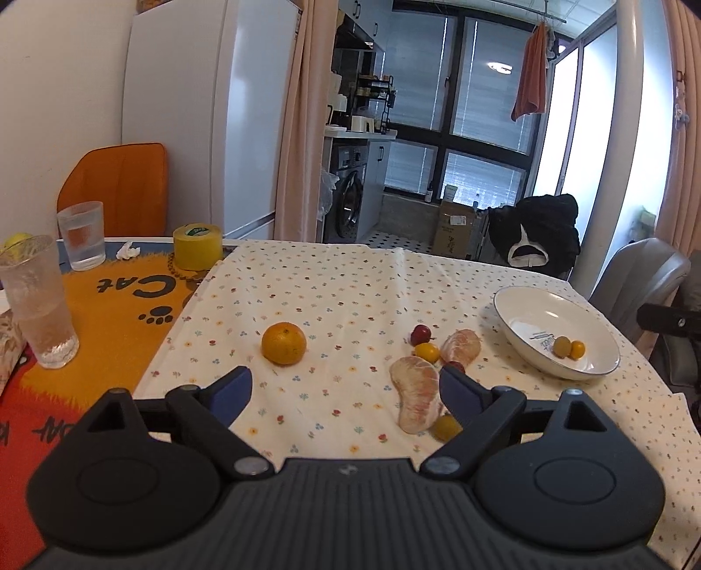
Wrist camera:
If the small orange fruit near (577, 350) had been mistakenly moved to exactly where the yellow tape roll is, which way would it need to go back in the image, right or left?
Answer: Right
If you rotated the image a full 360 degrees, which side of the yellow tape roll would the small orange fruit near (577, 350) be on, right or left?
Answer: Right
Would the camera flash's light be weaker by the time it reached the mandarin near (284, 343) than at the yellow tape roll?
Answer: No
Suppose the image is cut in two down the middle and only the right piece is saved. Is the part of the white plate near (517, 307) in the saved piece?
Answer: Yes
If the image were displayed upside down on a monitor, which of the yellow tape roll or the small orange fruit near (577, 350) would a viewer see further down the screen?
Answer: The yellow tape roll
